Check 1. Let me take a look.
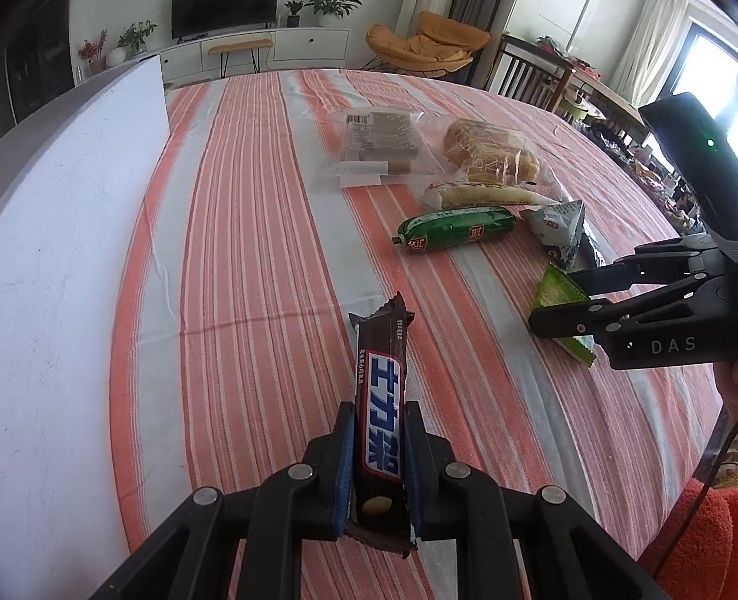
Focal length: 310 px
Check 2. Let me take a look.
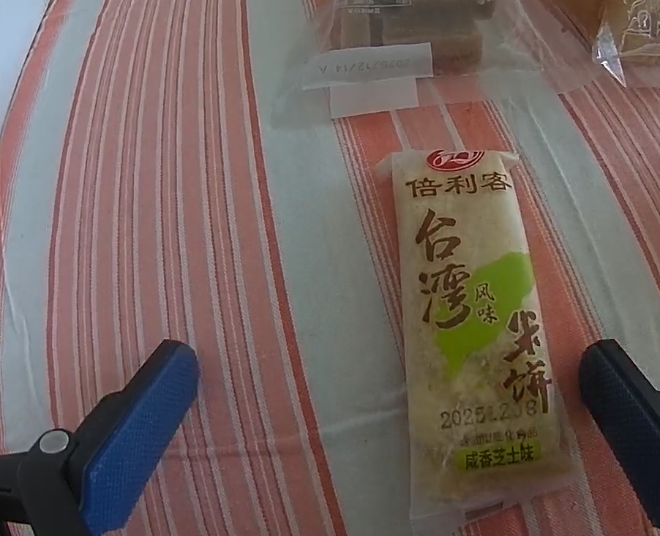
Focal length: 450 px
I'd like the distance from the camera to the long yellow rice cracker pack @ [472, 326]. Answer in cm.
Roughly 9.9 cm.
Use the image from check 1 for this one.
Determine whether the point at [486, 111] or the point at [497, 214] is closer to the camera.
The point at [497, 214].
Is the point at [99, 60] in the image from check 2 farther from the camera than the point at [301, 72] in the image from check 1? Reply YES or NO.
NO.
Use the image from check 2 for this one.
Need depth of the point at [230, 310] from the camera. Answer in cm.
Roughly 12.5 cm.
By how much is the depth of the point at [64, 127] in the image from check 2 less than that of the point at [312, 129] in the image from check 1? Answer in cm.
11.6 cm.
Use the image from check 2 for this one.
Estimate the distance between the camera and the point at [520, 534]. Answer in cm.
Roughly 9.3 cm.
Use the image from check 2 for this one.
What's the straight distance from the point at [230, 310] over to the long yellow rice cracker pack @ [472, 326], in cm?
Roughly 6.6 cm.
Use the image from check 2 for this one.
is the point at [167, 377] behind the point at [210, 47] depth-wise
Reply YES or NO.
NO.
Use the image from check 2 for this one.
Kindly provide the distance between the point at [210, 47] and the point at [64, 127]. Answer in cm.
Roughly 7.2 cm.
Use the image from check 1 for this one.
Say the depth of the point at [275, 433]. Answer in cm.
Roughly 11.9 cm.
